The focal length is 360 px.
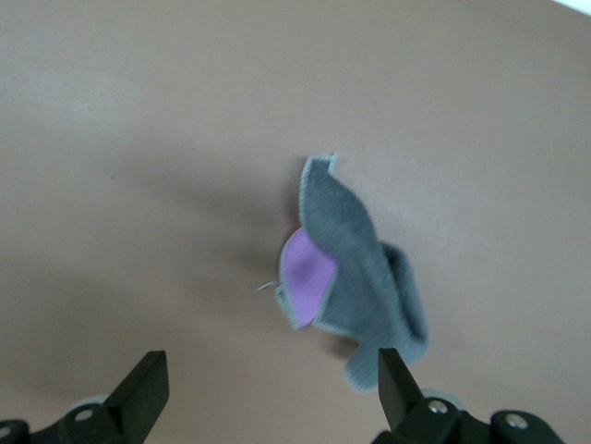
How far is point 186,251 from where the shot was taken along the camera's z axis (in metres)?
0.36

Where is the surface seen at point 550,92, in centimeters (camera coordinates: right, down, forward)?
(23.8, -12.3, 33.3)

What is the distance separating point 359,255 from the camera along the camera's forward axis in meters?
0.27

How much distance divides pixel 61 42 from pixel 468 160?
412 millimetres

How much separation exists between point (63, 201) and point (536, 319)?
1.585 feet

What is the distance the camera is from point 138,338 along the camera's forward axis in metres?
0.36

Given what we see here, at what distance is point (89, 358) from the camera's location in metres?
0.36

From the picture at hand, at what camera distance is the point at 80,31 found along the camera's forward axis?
0.34 metres

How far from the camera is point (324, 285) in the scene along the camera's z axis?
0.35 metres

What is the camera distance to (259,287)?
35.5 centimetres

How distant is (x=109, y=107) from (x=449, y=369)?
42.3 centimetres

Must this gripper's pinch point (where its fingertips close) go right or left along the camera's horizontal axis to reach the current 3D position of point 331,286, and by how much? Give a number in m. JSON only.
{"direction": "right", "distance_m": 0.044}

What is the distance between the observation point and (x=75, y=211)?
1.170 feet

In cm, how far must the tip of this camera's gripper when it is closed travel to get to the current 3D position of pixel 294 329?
19.8

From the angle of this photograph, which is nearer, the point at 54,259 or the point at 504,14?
the point at 504,14

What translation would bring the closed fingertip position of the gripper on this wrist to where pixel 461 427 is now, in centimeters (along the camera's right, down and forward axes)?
(5.6, -0.3, -6.6)

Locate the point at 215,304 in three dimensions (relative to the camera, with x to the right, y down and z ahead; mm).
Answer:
(-82, 81, 358)

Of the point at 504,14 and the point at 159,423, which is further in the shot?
the point at 159,423

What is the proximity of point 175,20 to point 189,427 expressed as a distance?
1.333 feet

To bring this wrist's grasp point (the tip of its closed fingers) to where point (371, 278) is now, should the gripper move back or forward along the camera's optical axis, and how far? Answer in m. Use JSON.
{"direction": "forward", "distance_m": 0.107}

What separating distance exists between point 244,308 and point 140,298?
0.346 feet

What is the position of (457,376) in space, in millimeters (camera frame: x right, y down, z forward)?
(158, 152, 351)

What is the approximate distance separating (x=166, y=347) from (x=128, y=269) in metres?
0.09

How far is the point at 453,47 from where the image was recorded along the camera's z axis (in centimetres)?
33.5
